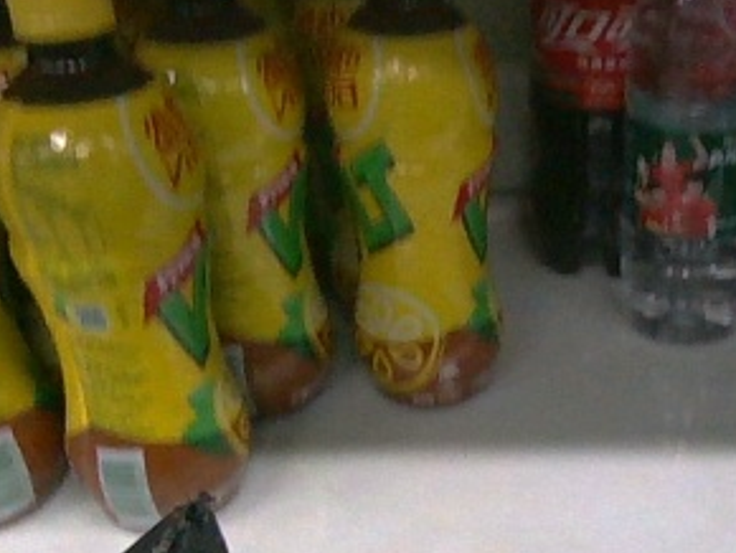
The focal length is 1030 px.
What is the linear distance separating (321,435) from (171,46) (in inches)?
6.87

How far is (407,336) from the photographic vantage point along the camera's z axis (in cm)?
44.1

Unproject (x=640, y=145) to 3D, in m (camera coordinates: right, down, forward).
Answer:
(0.124, -0.060, 0.456)

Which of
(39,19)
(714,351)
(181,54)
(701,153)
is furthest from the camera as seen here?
(714,351)

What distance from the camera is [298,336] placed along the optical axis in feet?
1.487

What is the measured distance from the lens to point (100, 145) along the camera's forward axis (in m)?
0.335

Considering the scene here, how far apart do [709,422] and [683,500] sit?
0.056 m

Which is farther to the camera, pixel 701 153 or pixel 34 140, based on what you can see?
pixel 701 153

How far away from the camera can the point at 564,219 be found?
54.6 centimetres

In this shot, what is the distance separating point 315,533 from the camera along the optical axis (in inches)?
15.78

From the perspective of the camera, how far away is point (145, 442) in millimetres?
383

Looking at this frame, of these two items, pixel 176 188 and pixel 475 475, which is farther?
pixel 475 475

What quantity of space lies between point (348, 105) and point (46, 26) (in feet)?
0.366

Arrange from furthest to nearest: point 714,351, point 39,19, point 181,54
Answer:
1. point 714,351
2. point 181,54
3. point 39,19

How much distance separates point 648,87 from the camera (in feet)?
1.452

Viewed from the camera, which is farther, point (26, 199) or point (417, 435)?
point (417, 435)

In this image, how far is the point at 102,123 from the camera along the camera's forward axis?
13.20 inches

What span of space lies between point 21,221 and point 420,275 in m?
0.155

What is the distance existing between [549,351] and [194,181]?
0.703 ft

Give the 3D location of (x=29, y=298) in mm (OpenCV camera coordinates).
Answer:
(-125, 9, 407)

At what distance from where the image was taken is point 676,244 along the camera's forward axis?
46.5 cm

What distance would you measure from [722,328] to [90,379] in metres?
0.294

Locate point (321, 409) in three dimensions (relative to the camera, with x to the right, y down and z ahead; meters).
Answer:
(-0.021, 0.061, 0.472)
